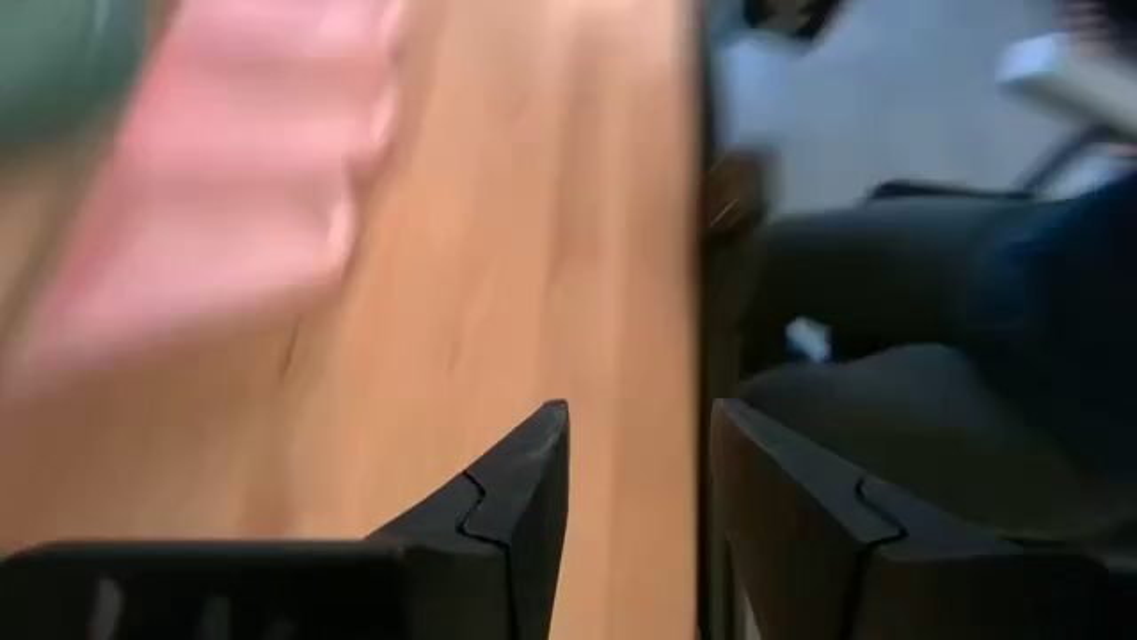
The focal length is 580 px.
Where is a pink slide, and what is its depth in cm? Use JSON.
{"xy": [210, 240], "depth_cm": 32.4}
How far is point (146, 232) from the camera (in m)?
0.32
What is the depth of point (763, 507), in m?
0.07
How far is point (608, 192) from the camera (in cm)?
40.2
